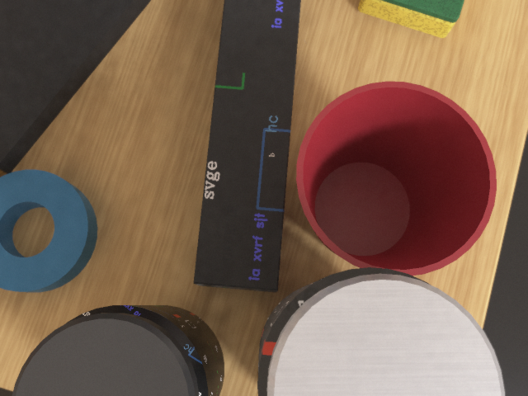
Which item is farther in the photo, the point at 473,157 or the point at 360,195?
the point at 360,195

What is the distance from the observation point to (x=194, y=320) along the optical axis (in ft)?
0.940

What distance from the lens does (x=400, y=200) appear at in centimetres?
33.5

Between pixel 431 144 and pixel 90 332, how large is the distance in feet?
0.621

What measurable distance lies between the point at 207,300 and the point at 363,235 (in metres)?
0.100

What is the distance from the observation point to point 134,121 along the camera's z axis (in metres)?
0.348

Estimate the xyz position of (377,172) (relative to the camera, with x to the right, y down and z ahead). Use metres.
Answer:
(0.069, -0.016, 0.339)

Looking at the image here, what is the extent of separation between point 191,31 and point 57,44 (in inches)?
3.27

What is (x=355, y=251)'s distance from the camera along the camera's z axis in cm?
33.0

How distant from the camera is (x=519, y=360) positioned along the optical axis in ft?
2.989

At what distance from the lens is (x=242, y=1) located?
322 millimetres

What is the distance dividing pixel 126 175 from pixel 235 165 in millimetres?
79

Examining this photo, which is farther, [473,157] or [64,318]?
[64,318]

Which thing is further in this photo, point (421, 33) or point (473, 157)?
point (421, 33)

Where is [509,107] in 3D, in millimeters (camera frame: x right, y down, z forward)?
(155, -57, 351)

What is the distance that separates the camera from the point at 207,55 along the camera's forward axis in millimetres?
357

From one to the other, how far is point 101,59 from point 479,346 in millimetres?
282

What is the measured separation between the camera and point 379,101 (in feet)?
0.887

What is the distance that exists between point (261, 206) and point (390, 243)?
8.6cm

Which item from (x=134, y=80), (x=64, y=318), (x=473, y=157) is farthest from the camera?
(x=134, y=80)

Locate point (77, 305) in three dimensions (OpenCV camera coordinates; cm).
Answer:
(-11.0, 6.3, 32.7)

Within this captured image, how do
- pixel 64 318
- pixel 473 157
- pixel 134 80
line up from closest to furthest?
pixel 473 157, pixel 64 318, pixel 134 80

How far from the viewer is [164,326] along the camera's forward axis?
0.721ft
